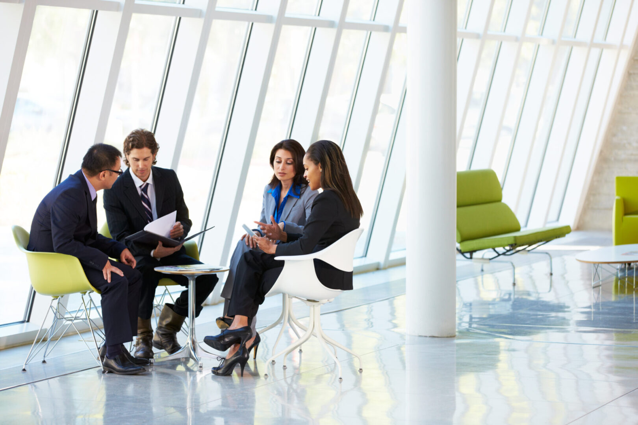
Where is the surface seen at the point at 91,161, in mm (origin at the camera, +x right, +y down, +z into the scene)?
(-1246, -277, 7934)

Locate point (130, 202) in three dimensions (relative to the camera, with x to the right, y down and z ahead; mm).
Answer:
(-1121, -62, 8610)

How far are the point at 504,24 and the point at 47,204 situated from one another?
1254 cm

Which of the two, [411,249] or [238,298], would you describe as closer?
[238,298]

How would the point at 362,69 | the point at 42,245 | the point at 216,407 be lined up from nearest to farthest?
1. the point at 216,407
2. the point at 42,245
3. the point at 362,69

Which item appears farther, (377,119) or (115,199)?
(377,119)

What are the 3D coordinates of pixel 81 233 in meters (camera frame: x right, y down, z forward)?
(-1.31, 0.11, 7.97)

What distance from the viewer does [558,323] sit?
33.8 ft

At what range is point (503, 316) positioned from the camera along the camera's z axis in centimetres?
1089

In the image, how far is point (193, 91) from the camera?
11.0 meters

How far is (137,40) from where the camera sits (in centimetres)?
1067

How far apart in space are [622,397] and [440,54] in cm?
328

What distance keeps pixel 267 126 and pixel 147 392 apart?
6662mm

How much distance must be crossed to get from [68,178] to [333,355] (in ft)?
5.77

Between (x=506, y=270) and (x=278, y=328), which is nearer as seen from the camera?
(x=278, y=328)

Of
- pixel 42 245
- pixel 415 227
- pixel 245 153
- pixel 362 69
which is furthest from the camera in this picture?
pixel 362 69

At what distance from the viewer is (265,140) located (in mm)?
13614

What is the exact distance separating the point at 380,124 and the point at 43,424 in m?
10.5

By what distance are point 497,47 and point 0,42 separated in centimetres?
1224

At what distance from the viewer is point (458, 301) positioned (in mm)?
12217

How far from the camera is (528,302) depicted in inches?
472

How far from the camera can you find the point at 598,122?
78.5ft

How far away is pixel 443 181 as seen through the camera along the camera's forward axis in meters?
9.40
